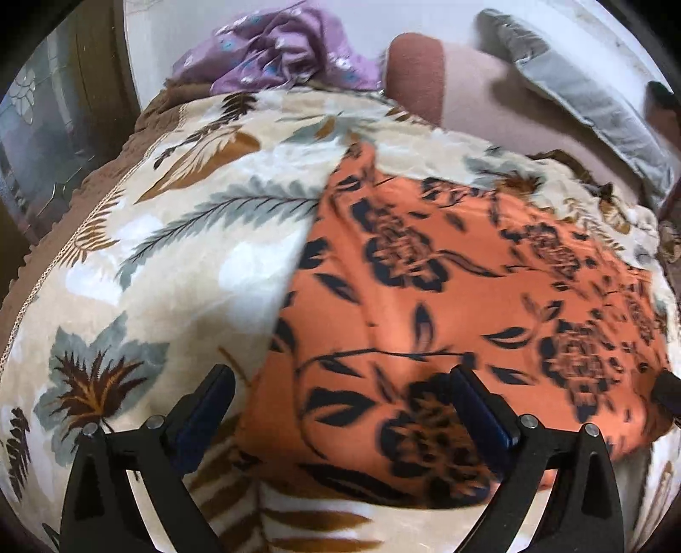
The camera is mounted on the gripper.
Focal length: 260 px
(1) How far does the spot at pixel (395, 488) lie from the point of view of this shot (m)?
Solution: 0.079
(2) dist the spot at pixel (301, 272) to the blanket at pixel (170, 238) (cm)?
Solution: 14.5
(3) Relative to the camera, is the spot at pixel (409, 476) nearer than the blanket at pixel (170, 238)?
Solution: yes
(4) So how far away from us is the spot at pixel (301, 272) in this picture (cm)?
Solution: 14.0
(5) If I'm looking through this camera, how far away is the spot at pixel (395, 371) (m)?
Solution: 0.122
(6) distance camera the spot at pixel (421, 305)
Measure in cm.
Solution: 14.7
